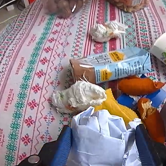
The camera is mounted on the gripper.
From the viewpoint of this shot, is the spot at <41, 53> under 50 cm away?
Answer:
yep
Say the depth of the spot at <60, 90>. Answer in cm. Roughly is fine.
Answer:
The spot at <60, 90> has a depth from the camera of 26 cm.
At what distance from the camera does the spot at <65, 151> appear (cm)? Roughly is fine.
Answer:
Judging by eye, the spot at <65, 151> is 9 cm from the camera.
What's the camera depth reading for the spot at <135, 53> (cm)? Roughly is fine.
Answer:
Judging by eye, the spot at <135, 53> is 24 cm from the camera.
Could you check which is nearer to the camera, the spot at <17, 129> or the spot at <59, 74>?
Answer:
Of the spot at <59, 74> and the spot at <17, 129>, the one nearer the lens is the spot at <17, 129>.
What's the camera depth reading for the spot at <42, 133> (cm)? Roughly is fine.
Answer:
In camera coordinates, the spot at <42, 133> has a depth of 22 cm.
